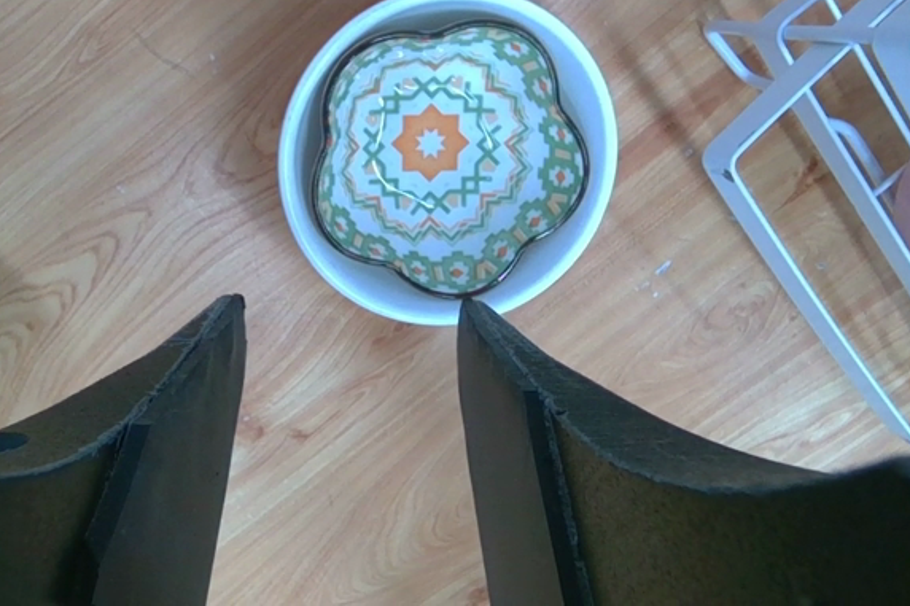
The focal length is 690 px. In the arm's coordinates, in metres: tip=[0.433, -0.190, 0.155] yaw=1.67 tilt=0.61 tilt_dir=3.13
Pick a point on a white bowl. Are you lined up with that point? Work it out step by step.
White bowl: at (431, 8)
Spot straight below the gripper: (331, 206)
Error right in the image ~ 0.032 m
Error up in the image ~ 0.068 m
Image right, in the arm's axes = (cos(yaw), sin(yaw)) = (cos(1.67), sin(1.67)) = (-0.099, 0.995)
Image up, in the arm's axes = (-sin(yaw), cos(yaw)) = (-0.995, -0.099)
Move = error right * image right + error up * image up = 0.032 * (-0.099, 0.995) + 0.068 * (-0.995, -0.099) = (-0.071, 0.025) m
Goal = tip + move = (0.433, -0.190) + (-0.071, 0.025) = (0.362, -0.165) m
Distance to move = sqrt((-0.071)**2 + 0.025**2) = 0.075 m
Lined up (within 0.02 m)? 0.075 >= 0.02, so no
